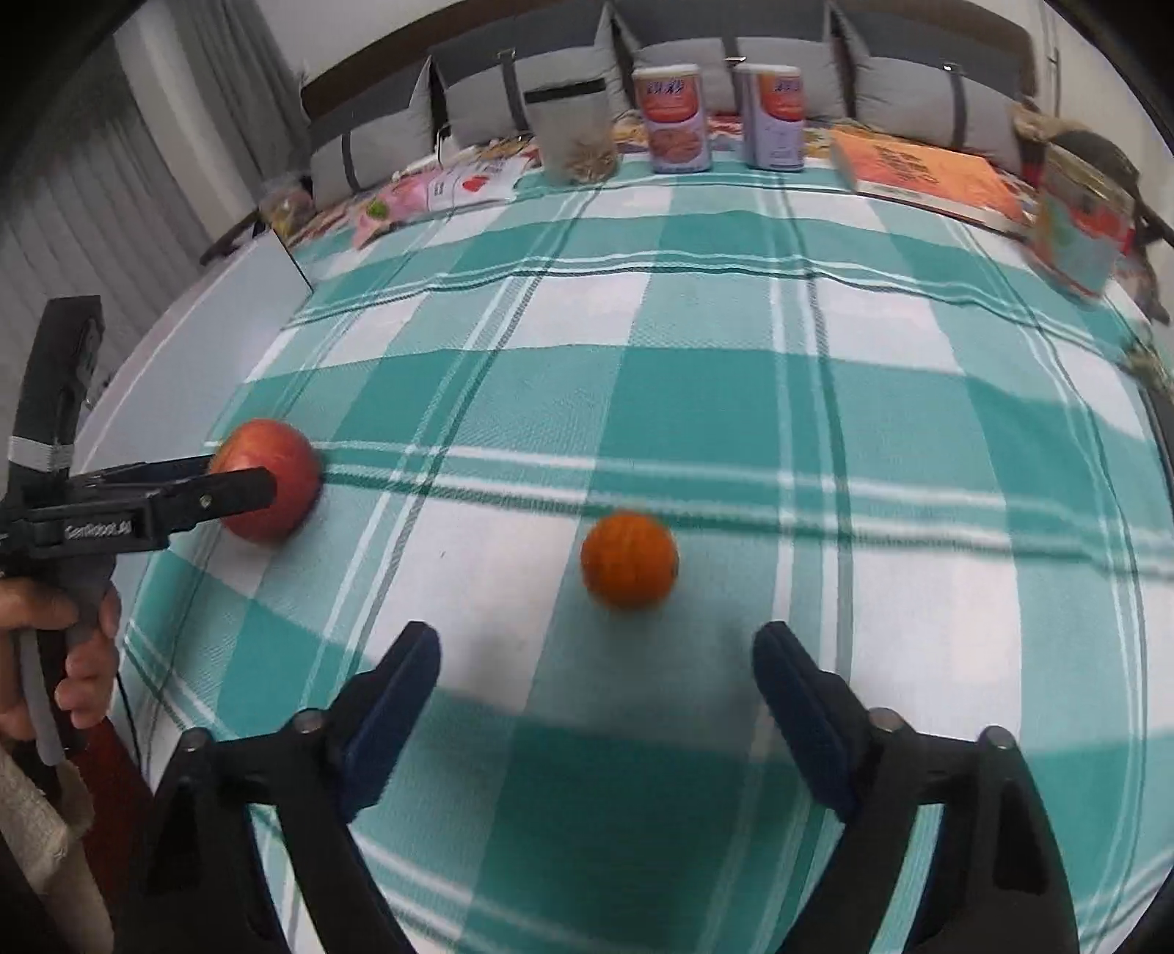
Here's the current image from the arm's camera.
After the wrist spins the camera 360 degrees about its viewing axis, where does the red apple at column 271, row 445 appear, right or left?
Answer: left
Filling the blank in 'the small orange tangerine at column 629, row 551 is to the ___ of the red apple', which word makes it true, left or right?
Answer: right
